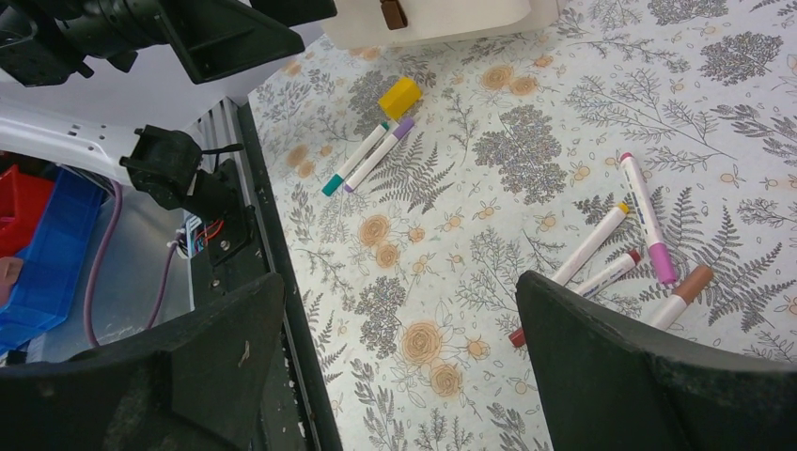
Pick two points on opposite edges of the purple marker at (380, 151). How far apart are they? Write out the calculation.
Physical size ≈ 12.3 cm
Opposite edges: (345, 190), (411, 119)
Size in pixels = √((411 − 345)² + (190 − 119)²) = 97 px
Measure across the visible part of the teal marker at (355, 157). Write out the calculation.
Physical size ≈ 12.3 cm
Opposite edges: (324, 194), (386, 123)
Size in pixels = √((386 − 324)² + (194 − 123)²) = 94 px
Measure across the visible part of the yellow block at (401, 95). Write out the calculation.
Physical size ≈ 5.3 cm
Opposite edges: (385, 112), (415, 83)
Size in pixels = √((415 − 385)² + (112 − 83)²) = 42 px
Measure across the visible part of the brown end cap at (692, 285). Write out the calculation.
Physical size ≈ 3.0 cm
Opposite edges: (681, 297), (710, 269)
Size in pixels = √((710 − 681)² + (297 − 269)²) = 40 px
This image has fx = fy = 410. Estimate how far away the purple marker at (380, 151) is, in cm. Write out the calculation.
Distance from the camera = focal length × physical size / size in pixels = 410 × 12.3 / 97 = 52.0 cm
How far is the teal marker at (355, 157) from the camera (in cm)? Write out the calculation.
Distance from the camera = focal length × physical size / size in pixels = 410 × 12.3 / 94 = 53.6 cm
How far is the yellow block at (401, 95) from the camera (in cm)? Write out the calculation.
Distance from the camera = focal length × physical size / size in pixels = 410 × 5.3 / 42 = 51.7 cm
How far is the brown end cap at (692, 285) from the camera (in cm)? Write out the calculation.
Distance from the camera = focal length × physical size / size in pixels = 410 × 3.0 / 40 = 30.8 cm
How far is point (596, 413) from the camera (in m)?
0.09
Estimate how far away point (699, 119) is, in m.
0.35
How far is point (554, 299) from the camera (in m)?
0.11
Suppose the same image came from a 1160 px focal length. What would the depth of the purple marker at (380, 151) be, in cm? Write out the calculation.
Distance from the camera = focal length × physical size / size in pixels = 1160 × 12.3 / 97 = 147.1 cm
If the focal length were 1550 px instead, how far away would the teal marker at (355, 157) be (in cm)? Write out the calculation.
Distance from the camera = focal length × physical size / size in pixels = 1550 × 12.3 / 94 = 202.8 cm
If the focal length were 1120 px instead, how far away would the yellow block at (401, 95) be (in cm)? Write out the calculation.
Distance from the camera = focal length × physical size / size in pixels = 1120 × 5.3 / 42 = 141.3 cm
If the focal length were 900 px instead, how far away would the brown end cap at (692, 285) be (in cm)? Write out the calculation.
Distance from the camera = focal length × physical size / size in pixels = 900 × 3.0 / 40 = 67.5 cm
